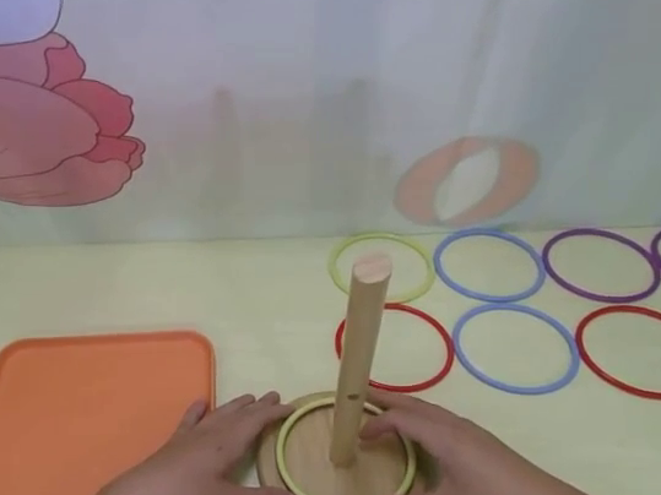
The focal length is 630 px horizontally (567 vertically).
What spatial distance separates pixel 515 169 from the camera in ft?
2.226

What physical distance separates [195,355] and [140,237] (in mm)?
190

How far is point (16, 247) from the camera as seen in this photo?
70.5cm

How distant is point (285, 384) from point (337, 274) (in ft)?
0.528

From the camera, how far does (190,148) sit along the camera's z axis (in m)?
0.599

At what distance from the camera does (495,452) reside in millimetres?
476

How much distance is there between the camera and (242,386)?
23.30 inches

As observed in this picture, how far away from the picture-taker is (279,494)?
0.489 m

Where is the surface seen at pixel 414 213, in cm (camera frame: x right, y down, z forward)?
(8.8, -4.1, 71.1)

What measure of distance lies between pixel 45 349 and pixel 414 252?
407 mm

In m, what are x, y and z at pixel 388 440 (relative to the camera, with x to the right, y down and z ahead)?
(0.046, 0.176, 0.538)

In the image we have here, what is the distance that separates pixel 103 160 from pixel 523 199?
44.0cm

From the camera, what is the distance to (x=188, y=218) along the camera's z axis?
2.267 ft

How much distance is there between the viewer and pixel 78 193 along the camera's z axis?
2.094ft

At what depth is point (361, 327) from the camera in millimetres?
369

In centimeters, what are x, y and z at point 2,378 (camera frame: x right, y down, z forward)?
(-31.6, 14.2, 57.0)
